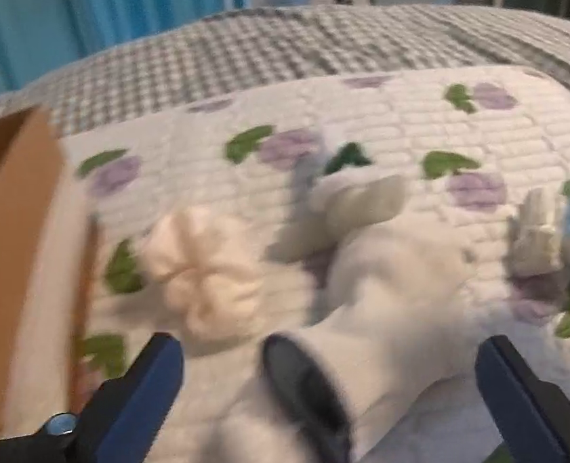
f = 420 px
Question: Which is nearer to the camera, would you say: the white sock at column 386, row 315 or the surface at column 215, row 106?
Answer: the white sock at column 386, row 315

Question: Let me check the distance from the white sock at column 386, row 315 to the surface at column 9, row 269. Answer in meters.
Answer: 0.168 m

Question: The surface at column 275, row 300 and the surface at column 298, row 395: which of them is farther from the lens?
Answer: the surface at column 275, row 300

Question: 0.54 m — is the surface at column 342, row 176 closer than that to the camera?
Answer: yes

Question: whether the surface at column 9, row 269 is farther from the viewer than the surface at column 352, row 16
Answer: no

